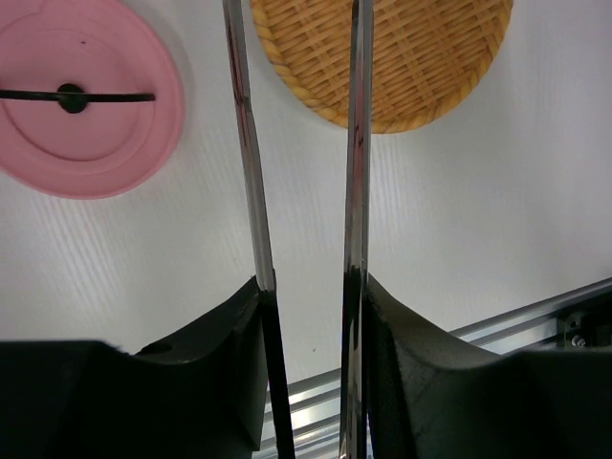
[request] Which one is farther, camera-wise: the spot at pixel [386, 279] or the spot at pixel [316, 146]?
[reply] The spot at pixel [386, 279].
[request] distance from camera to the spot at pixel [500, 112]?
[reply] 29.5 centimetres.
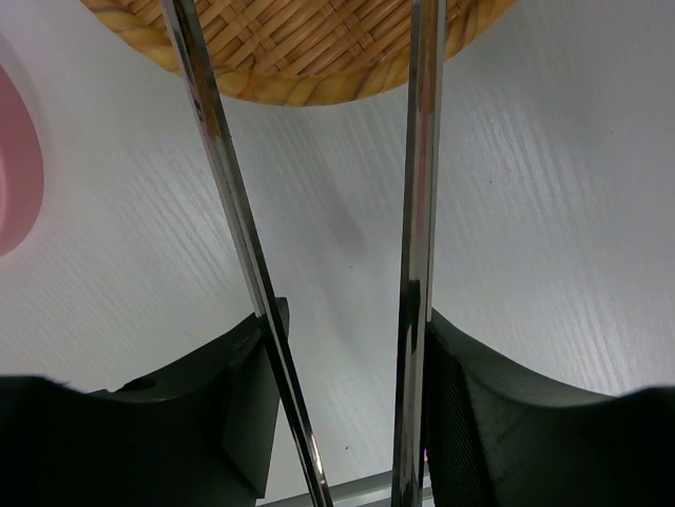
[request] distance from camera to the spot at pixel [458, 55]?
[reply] 14.9 centimetres.
